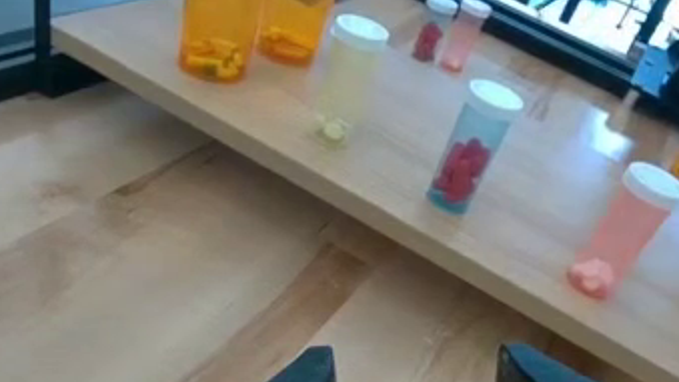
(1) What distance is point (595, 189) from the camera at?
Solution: 390 millimetres
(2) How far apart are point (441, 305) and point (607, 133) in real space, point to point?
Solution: 362 millimetres
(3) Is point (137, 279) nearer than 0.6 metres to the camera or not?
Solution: Yep
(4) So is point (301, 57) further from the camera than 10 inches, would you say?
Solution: Yep
